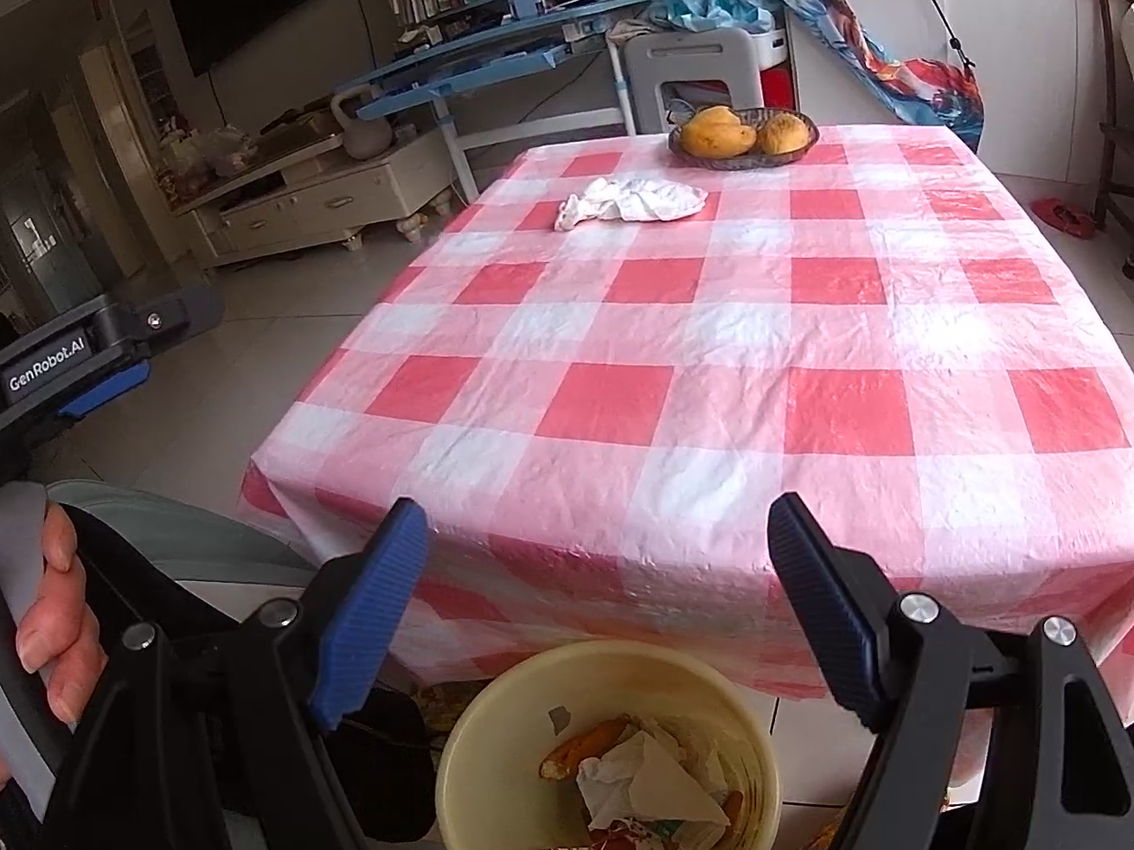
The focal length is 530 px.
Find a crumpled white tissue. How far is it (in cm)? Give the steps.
Position in the image: (637, 201)
Endpoints: (559, 207), (707, 192)
Apparent size = sqrt((707 - 559)**2 + (207 - 192)**2) = 149 px
Physical size ~ 11.7 cm
Distance = focal length * physical size / apparent size = 530 * 11.7 / 149 = 41.6 cm
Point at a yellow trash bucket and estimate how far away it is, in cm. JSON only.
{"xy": [469, 757], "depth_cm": 28.2}
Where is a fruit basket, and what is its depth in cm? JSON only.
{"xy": [743, 136], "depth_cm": 43.6}
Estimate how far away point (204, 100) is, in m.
1.89
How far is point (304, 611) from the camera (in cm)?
7.1
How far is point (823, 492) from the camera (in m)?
0.18
